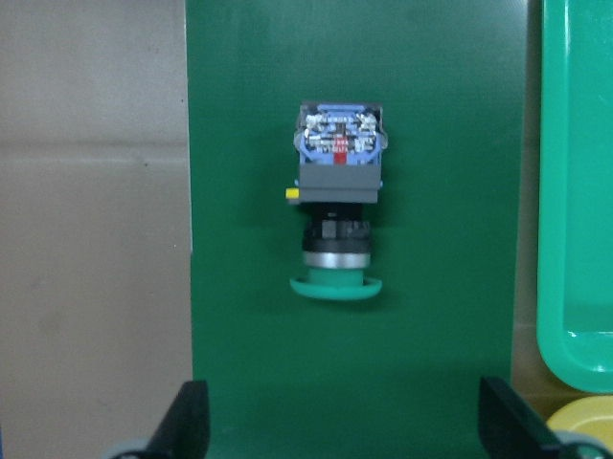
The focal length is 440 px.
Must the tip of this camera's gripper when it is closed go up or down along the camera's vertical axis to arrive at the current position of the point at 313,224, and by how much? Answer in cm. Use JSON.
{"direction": "up", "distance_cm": 6.1}

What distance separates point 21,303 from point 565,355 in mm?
329

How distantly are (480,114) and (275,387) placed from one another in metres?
0.15

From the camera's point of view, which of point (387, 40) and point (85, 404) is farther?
point (85, 404)

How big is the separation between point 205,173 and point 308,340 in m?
0.09

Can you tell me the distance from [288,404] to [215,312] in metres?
0.06

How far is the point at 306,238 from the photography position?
0.627 ft

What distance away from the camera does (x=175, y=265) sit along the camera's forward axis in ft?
0.91

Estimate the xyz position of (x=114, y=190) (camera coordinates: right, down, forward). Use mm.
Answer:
(-122, -22, 273)

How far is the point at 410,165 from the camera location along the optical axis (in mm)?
194

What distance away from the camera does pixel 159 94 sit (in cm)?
26.6

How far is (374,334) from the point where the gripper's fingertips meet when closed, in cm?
4.8

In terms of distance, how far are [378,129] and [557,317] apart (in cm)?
15.3

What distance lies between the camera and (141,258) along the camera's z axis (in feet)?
0.91

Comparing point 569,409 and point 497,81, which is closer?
point 497,81

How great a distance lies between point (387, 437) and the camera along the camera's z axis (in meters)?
0.21

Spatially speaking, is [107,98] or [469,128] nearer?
[469,128]

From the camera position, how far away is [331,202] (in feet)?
0.60

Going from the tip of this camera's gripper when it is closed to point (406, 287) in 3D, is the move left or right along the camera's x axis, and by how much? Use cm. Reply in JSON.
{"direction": "right", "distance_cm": 3.2}

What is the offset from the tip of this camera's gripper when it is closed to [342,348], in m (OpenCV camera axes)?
(0.003, -0.004, 0.045)

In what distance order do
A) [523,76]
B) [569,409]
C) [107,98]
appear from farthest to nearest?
[107,98] > [569,409] > [523,76]

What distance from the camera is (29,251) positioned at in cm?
28.0

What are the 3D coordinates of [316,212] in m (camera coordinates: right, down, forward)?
(0.002, -0.006, 0.189)

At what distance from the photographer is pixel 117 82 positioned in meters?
0.27

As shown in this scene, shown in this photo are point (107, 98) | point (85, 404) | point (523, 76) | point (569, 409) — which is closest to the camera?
point (523, 76)

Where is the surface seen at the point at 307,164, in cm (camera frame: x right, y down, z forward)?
(-0.2, -2.5, 17.7)

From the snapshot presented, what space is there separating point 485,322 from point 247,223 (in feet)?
0.38
